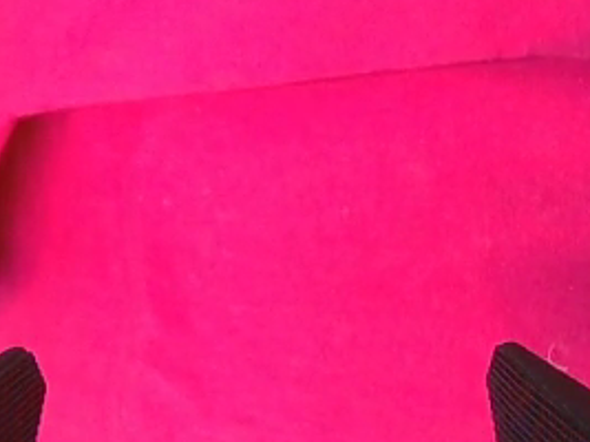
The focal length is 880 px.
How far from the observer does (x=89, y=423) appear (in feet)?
1.14

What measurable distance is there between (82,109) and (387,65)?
0.12 m

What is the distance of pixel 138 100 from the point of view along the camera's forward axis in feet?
0.96

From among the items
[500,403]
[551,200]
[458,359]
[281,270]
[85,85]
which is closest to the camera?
[500,403]

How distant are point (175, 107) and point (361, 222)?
0.07 m

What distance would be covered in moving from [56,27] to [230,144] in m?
0.08

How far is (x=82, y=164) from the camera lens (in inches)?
12.45

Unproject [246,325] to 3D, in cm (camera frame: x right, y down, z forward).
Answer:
(-1.6, 3.5, 28.7)

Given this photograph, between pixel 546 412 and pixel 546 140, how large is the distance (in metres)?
0.11

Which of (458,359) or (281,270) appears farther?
(281,270)

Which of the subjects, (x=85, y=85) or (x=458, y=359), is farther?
(x=85, y=85)

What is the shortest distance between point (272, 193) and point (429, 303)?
0.06 meters

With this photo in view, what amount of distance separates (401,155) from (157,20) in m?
0.09

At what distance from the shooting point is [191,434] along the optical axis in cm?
31.5

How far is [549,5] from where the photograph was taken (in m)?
0.21

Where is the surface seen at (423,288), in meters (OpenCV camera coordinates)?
(0.036, 0.019, 0.246)

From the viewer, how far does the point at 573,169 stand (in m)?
0.21

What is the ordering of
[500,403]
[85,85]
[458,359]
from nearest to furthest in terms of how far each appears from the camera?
1. [500,403]
2. [458,359]
3. [85,85]

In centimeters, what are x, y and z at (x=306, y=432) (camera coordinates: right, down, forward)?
(0.4, 6.9, 28.3)

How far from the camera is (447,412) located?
250 mm

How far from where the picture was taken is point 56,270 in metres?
0.34

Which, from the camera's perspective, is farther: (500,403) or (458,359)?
(458,359)

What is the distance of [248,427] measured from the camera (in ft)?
0.97
